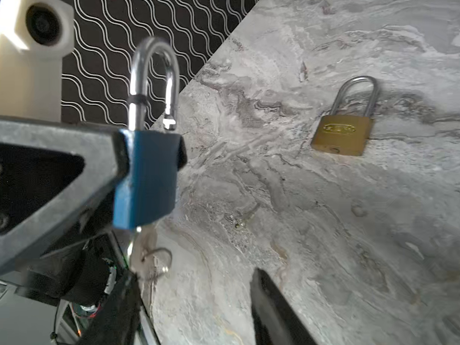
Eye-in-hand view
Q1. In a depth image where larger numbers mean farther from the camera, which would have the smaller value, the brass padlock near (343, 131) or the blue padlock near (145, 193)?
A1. The blue padlock

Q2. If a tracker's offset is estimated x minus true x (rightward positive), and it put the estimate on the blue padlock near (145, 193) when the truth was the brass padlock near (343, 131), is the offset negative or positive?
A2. Negative

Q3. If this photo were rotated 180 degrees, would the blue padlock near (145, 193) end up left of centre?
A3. No

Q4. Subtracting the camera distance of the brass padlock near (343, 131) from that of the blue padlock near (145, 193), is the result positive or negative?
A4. Negative

